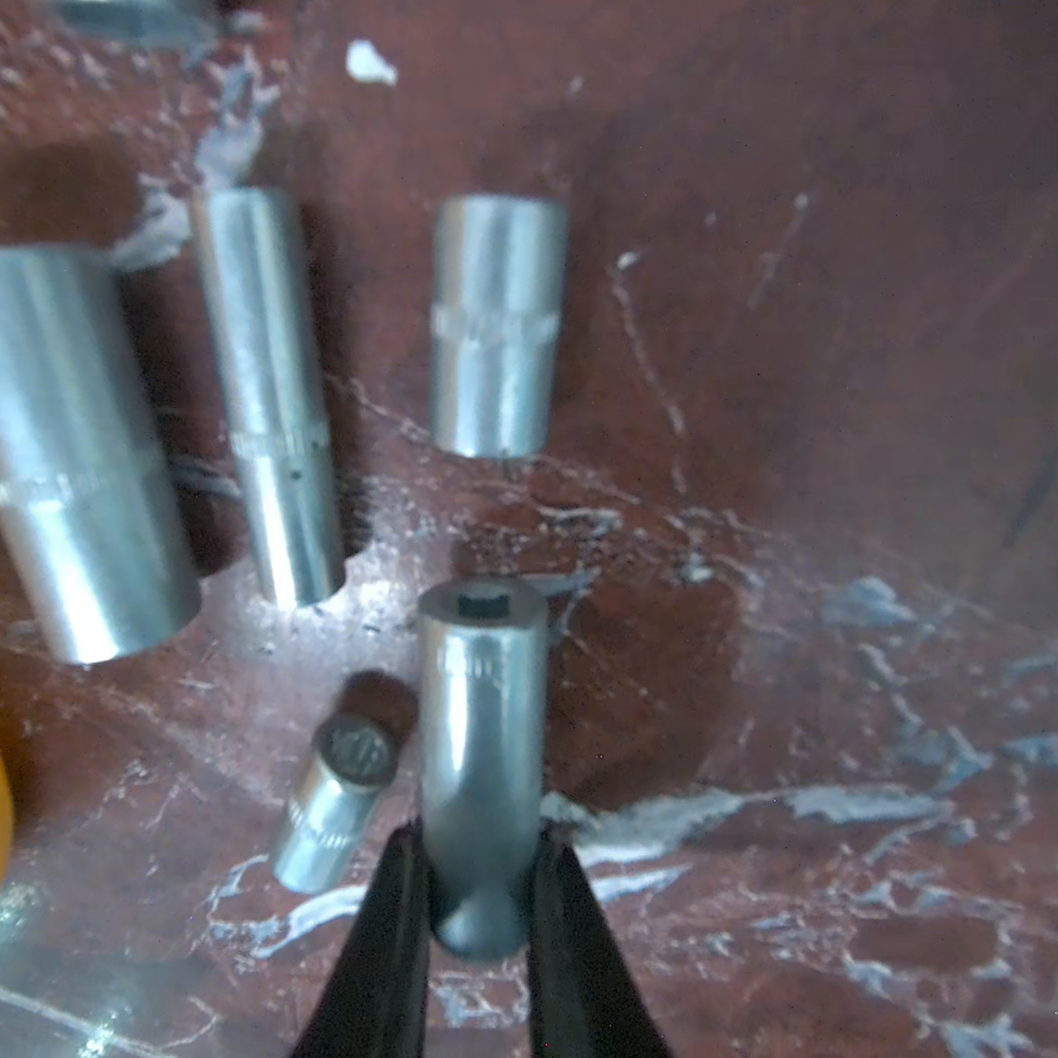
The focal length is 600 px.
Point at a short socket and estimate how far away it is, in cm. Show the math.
Position in the image: (348, 774)
Endpoints: (298, 892), (368, 720)
Size in pixels = sqrt((368 - 298)^2 + (892 - 720)^2) = 186 px
Actual size ≈ 2.8 cm
Distance from the camera = focal length * actual size / size in pixels = 600 * 2.8 / 186 = 9.0 cm
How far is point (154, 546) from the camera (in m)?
0.078
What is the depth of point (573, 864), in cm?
8.4
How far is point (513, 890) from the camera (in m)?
0.085
